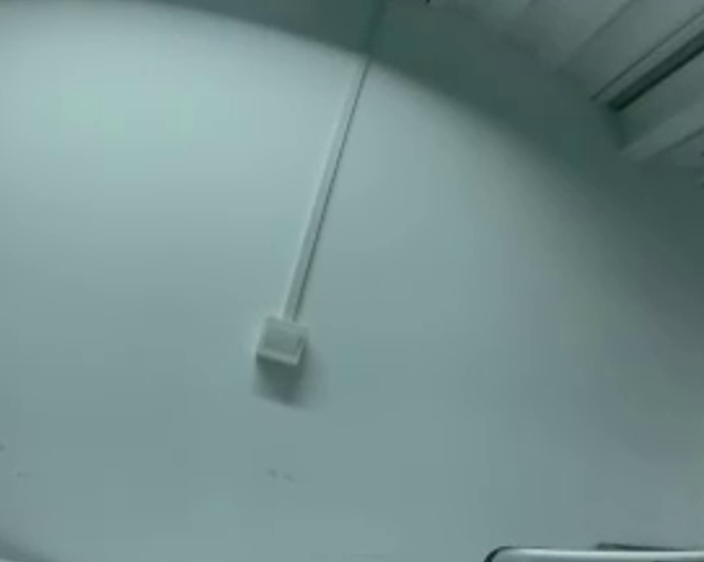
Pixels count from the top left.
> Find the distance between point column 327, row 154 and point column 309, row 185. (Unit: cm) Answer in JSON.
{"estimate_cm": 10.4}
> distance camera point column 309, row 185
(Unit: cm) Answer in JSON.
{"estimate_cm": 94.5}
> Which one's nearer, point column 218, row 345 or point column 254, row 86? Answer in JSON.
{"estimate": "point column 218, row 345"}
